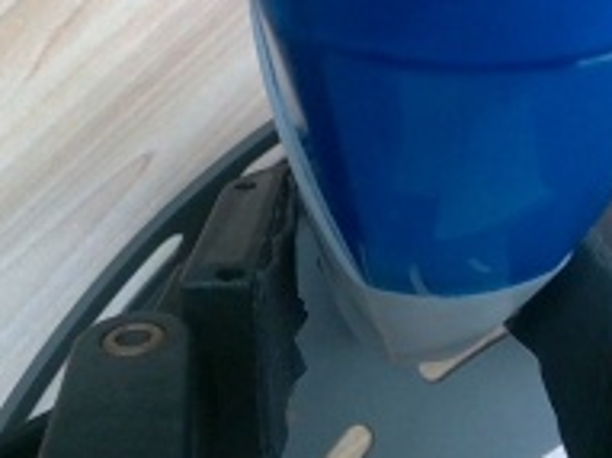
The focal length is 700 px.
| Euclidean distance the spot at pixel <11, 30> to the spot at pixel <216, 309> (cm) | 18 |
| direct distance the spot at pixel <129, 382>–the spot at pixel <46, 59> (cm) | 18 |
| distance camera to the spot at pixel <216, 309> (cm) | 8 |
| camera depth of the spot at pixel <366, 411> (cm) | 19 |
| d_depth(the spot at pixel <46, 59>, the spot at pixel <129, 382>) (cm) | 15 |
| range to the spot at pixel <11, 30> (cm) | 22 |
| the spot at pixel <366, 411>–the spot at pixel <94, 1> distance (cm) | 15 |
